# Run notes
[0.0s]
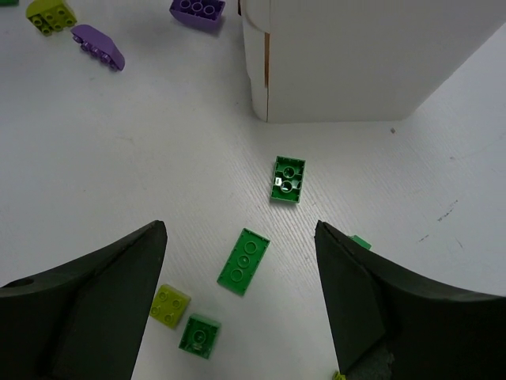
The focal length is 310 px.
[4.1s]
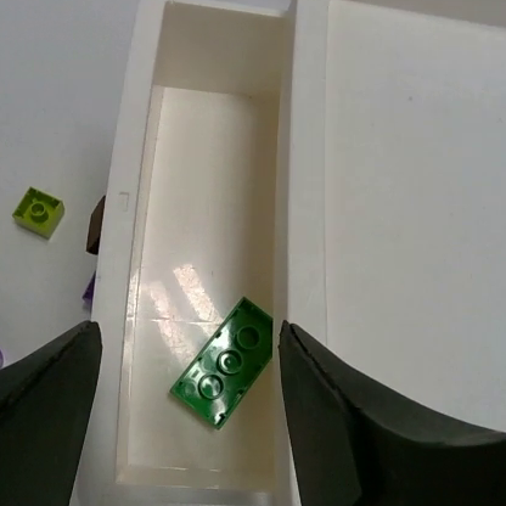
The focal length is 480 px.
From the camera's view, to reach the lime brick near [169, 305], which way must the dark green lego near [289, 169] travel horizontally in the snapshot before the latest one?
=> left
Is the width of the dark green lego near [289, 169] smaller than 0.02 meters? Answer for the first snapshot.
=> no
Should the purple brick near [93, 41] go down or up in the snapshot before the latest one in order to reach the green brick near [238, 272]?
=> down
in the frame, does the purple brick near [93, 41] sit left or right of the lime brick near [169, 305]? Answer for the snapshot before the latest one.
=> left
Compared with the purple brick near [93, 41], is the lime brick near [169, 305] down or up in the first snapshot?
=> down
